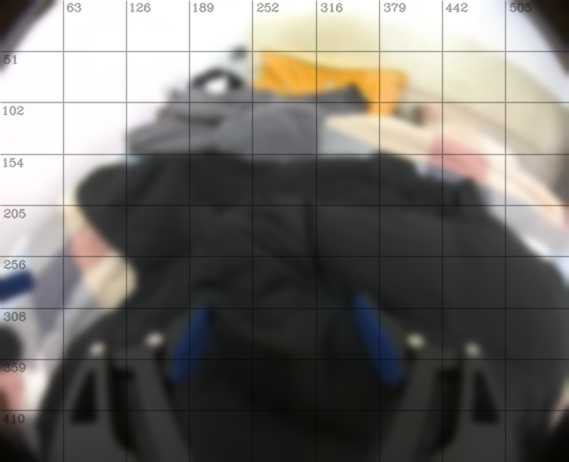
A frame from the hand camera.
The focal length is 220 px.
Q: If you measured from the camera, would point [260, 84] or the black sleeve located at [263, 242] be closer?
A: the black sleeve located at [263, 242]
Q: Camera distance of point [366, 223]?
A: 14.8 centimetres
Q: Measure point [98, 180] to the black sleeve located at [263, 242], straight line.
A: 47.5 centimetres
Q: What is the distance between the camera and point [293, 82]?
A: 74.8 centimetres
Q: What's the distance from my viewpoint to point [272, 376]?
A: 9.1 centimetres
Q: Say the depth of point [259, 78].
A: 81.1 centimetres
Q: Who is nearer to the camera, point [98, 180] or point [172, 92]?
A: point [98, 180]
